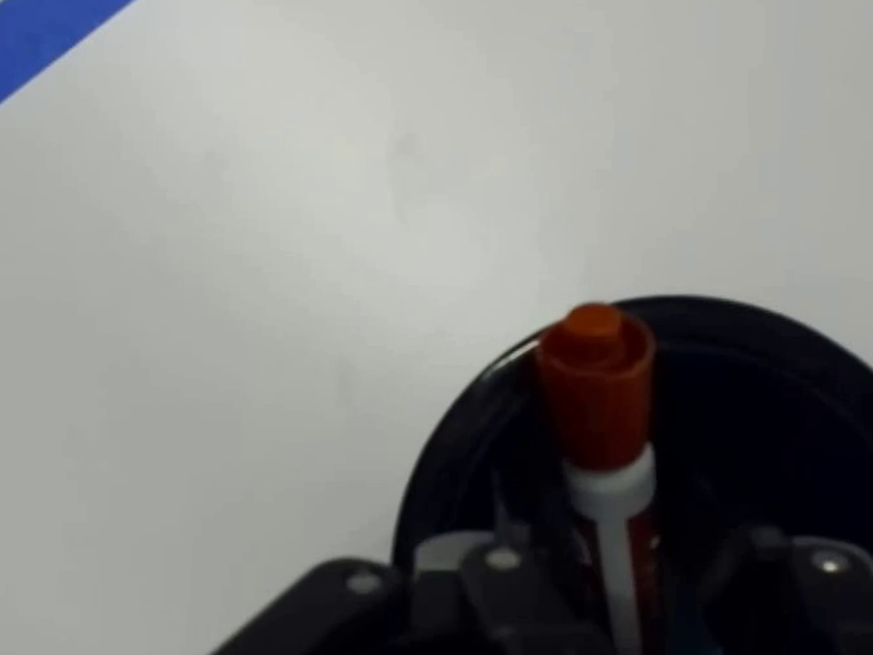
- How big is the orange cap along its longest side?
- approx. 28 millimetres
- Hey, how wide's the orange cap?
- approx. 18 millimetres
